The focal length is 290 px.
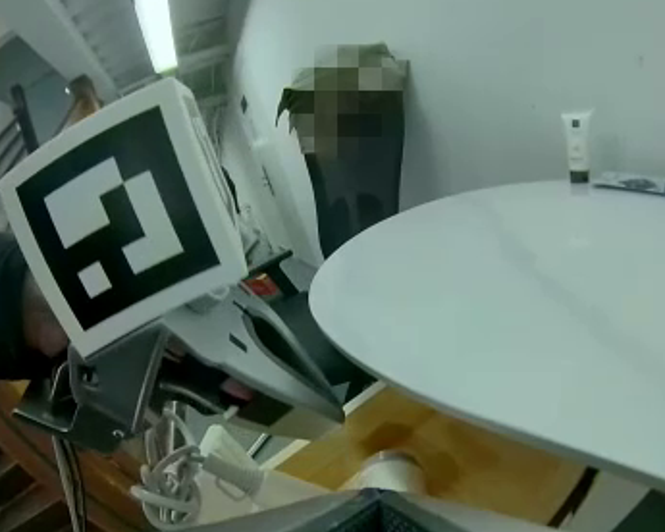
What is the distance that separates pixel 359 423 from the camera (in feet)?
0.980

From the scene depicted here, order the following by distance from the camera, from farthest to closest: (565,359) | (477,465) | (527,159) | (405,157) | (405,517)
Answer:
(405,157)
(527,159)
(477,465)
(565,359)
(405,517)

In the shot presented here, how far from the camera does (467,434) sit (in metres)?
0.297

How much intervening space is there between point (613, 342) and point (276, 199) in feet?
10.534

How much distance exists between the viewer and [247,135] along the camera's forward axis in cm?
313.6

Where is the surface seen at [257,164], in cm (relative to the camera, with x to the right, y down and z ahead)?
(-80.8, -110.3, 326.1)

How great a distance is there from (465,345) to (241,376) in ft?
0.344

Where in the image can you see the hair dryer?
(386, 475)

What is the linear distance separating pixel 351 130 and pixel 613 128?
2.198ft

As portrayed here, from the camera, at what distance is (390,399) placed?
0.314 meters

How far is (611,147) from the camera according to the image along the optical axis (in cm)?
40.5

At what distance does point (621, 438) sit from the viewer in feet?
0.183

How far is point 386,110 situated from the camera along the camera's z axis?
773mm

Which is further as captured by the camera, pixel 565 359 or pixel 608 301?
pixel 608 301

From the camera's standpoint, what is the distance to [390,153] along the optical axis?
0.806 m

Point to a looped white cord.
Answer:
(168, 471)

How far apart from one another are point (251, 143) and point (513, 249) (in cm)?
331.1

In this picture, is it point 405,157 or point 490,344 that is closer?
point 490,344

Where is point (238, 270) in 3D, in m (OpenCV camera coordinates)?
(-0.029, 0.001, 0.093)
